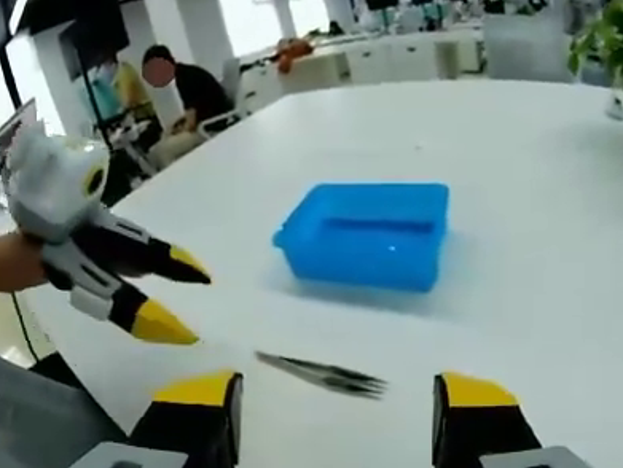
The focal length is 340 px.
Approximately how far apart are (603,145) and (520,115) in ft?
0.70

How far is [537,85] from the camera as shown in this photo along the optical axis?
75.1 centimetres

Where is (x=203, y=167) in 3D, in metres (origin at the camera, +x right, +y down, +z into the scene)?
(-0.267, -0.158, 0.786)

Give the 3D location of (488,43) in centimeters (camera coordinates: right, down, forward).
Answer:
(83.7, -90.5, 125.7)

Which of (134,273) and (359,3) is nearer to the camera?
(134,273)

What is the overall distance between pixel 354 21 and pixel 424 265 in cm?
623.2

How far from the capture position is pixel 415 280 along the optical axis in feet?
0.99

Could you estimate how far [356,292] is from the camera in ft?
1.09

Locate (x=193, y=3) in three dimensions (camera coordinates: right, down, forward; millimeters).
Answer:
(-1537, -2826, 3298)

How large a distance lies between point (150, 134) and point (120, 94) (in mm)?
791

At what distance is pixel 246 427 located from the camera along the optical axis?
0.777 feet

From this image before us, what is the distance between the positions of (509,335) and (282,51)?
3396 millimetres

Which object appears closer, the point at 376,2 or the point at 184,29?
the point at 184,29

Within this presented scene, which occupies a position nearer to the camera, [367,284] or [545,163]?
[367,284]

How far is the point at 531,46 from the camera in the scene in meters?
1.15

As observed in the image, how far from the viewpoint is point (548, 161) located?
425 mm

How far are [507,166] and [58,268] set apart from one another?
557mm

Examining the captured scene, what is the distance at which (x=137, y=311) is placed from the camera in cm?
19.3

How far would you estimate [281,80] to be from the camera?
9.996 feet

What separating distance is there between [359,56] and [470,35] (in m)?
0.98

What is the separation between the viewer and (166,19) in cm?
331.5

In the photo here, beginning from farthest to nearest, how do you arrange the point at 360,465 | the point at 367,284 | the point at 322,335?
the point at 367,284
the point at 322,335
the point at 360,465

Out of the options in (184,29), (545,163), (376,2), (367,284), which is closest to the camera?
(367,284)
